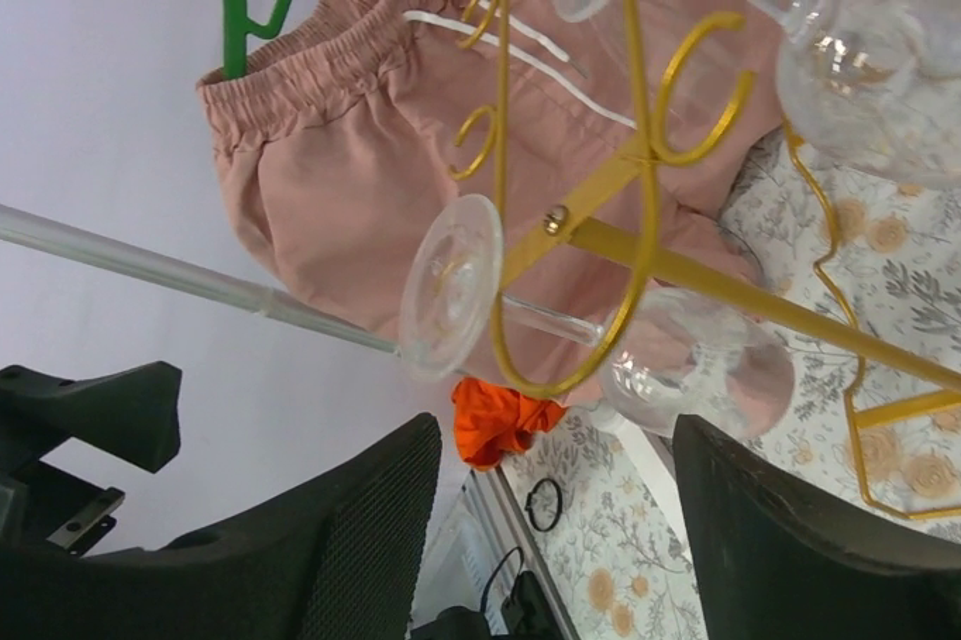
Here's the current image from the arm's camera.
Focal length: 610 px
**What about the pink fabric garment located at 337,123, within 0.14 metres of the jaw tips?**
no

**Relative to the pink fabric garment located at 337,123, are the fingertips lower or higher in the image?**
lower

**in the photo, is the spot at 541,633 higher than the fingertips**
no

